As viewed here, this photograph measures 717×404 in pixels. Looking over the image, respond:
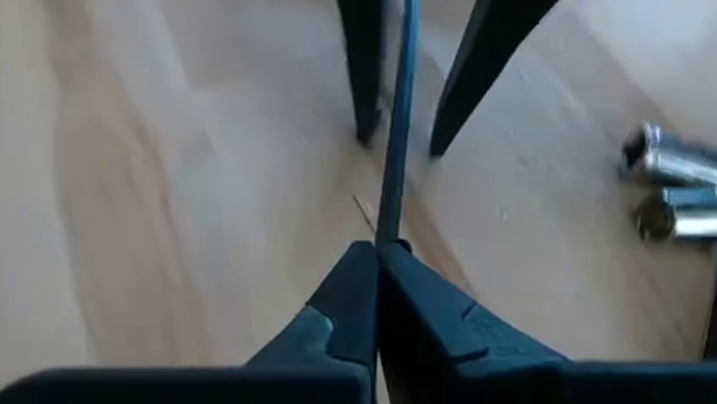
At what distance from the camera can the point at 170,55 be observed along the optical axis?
16.2 centimetres

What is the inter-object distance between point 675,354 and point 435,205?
0.08 meters

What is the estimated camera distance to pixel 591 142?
0.18 m

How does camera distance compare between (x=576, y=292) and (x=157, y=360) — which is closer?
(x=157, y=360)

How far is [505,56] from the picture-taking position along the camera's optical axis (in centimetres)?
13.8

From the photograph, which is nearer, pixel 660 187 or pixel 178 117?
pixel 178 117

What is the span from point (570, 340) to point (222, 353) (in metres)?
0.09

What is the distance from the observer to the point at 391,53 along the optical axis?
17.9 cm

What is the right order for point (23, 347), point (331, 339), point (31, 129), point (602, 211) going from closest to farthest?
1. point (331, 339)
2. point (23, 347)
3. point (31, 129)
4. point (602, 211)

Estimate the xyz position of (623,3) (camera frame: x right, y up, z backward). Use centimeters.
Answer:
(11.6, 8.7, -21.7)

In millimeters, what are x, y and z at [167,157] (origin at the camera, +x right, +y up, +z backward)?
(-57, 14, -144)

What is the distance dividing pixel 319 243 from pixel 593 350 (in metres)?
0.08

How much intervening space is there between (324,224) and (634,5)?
0.579 ft

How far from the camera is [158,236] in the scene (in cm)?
13.3

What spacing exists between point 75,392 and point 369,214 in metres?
0.12

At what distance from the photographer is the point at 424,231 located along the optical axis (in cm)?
14.9

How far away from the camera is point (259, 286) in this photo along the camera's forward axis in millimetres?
132

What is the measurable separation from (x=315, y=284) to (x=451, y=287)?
6.0 cm

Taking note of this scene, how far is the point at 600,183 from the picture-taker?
16.9 centimetres

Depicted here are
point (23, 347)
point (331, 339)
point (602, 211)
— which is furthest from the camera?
point (602, 211)

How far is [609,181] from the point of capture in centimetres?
17.0

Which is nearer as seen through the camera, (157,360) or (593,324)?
(157,360)

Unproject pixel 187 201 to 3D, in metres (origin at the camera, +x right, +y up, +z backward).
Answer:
(-0.049, 0.000, -0.139)
